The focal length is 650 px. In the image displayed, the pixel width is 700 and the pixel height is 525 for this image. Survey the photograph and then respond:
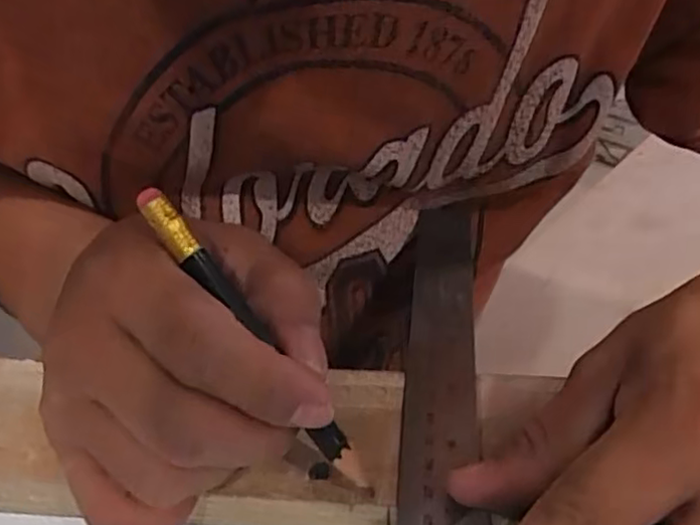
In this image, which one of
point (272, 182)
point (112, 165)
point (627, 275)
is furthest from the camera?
point (627, 275)

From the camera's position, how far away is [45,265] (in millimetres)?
263

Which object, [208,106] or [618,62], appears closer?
[208,106]

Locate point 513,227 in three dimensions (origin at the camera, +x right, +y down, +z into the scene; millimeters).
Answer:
(91, -19, 364)

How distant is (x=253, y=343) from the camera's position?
0.598 ft

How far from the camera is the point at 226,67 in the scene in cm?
24.5

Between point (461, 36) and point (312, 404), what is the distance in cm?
15.2

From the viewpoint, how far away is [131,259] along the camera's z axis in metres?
0.19

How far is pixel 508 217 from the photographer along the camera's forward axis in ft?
1.19

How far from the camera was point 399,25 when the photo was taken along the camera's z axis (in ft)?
0.80

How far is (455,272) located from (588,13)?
0.12m

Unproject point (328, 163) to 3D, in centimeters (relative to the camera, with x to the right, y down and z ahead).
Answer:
(-0.9, -4.3, 28.2)

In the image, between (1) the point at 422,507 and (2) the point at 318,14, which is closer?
(1) the point at 422,507

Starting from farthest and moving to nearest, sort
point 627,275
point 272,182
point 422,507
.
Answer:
point 627,275, point 272,182, point 422,507

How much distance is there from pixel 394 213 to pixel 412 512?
163 millimetres

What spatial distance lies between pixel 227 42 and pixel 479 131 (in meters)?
0.11

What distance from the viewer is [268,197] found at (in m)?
0.31

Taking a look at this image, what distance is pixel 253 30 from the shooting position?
0.784 ft

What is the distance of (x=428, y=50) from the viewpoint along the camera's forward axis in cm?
25.2

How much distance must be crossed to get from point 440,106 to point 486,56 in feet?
0.09

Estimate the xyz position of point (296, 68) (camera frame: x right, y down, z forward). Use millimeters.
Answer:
(-21, -74, 250)

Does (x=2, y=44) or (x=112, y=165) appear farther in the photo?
(x=112, y=165)

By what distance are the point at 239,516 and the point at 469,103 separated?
18.3 centimetres
